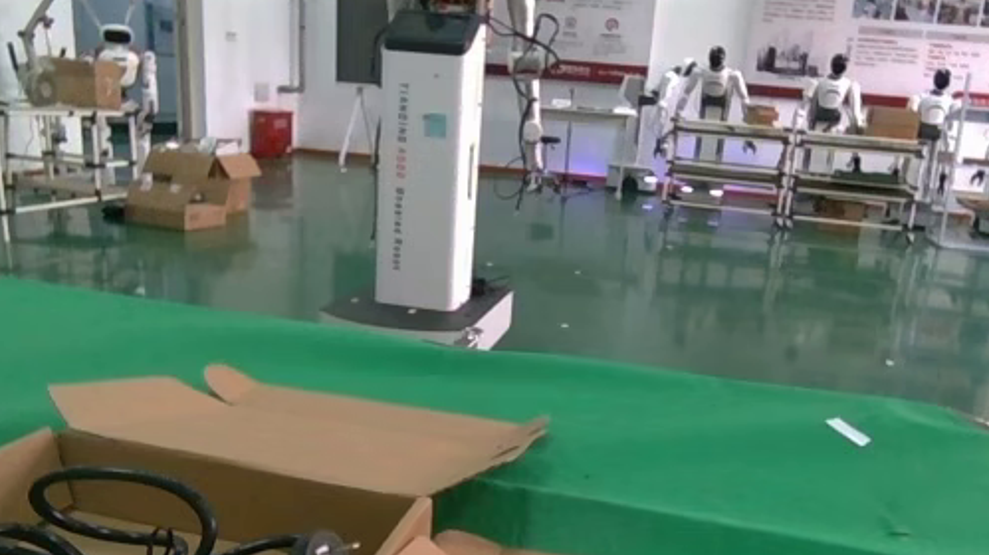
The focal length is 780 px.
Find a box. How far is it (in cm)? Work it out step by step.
Pixel: (888, 121)
Edge pixels: (869, 121), (919, 125)
Apparent size = √((919 - 869)² + (125 - 121)²) = 50 px
Physical size ≈ 35.0 cm
Distance from the camera = focal length × physical size / apparent size = 780 × 35.0 / 50 = 546.0 cm
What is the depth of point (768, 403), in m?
0.712
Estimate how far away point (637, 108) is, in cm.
620.4
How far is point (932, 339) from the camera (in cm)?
356.9
